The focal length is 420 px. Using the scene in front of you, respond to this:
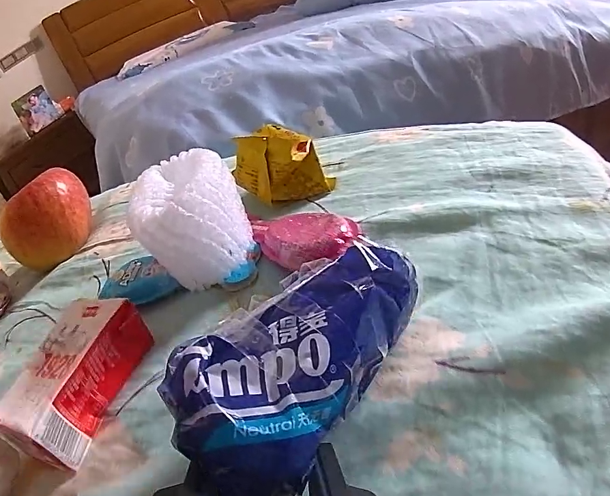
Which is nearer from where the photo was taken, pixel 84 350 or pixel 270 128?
pixel 84 350

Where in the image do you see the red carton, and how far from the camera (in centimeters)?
[78,382], 16.0 centimeters

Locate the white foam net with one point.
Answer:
(187, 225)

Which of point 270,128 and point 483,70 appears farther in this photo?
point 483,70

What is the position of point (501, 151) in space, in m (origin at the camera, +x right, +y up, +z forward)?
(0.134, 0.072, 0.264)

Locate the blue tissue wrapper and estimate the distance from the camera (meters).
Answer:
[285,375], 0.101 meters

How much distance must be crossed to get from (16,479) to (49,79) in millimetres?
2437

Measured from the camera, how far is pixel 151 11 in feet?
6.61

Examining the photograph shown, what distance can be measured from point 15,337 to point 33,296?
0.153 ft

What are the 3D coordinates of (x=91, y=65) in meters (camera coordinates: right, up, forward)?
(-1.110, 1.079, 1.965)

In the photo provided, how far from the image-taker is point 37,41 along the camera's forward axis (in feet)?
5.95

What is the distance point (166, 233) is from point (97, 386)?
7.8 centimetres

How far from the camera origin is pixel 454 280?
18.1cm

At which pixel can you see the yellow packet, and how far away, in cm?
(278, 162), 25.2 cm

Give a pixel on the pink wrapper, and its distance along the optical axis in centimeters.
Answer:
[305,239], 21.1 centimeters

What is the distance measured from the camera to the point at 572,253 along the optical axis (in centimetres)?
17.2

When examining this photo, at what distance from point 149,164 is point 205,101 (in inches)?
4.03

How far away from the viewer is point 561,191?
0.698ft

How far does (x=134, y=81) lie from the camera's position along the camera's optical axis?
1.48 meters

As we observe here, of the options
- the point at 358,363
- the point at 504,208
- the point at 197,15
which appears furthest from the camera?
the point at 197,15

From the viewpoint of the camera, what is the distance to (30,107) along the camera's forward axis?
175.1 cm

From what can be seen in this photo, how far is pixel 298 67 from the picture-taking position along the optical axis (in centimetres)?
50.5
